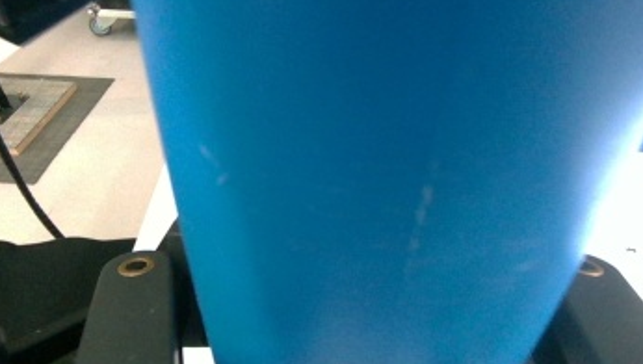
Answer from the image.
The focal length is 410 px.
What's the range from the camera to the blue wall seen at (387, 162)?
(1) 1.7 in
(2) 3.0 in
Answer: 1
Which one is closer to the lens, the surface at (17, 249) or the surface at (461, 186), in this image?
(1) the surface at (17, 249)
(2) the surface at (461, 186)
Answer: 2
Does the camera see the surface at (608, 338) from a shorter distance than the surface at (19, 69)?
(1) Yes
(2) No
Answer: 1
